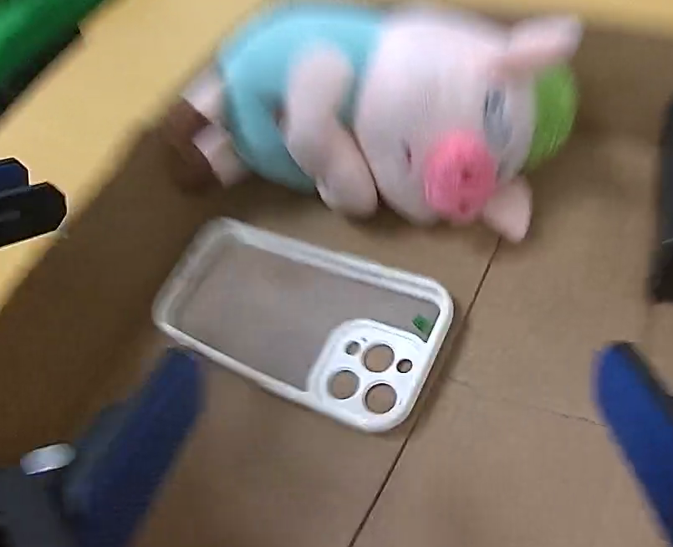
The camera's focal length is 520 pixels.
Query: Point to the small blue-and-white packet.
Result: The camera can't see the small blue-and-white packet from here.
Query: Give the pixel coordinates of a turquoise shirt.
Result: (261,71)
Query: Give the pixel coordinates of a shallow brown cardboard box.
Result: (528,525)
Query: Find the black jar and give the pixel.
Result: I can't find the black jar in this picture.
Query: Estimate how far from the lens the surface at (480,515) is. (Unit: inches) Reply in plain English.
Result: Looks like 7.2 inches.
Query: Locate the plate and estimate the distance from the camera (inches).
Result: The camera can't see the plate from here.
